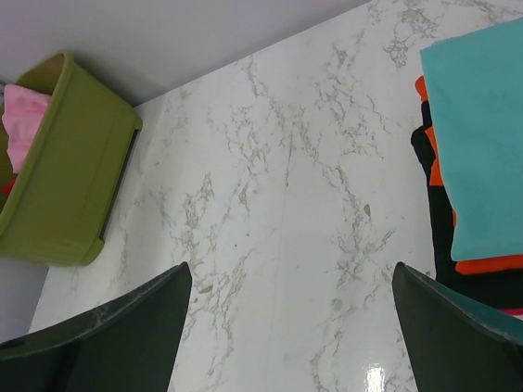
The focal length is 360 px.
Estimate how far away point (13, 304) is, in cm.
72.5
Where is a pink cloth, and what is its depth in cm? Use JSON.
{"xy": [25, 106], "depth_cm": 72.4}
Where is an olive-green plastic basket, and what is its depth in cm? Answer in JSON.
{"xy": [57, 208], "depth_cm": 58.1}
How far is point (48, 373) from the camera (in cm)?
6.5
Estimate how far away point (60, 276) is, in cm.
70.9
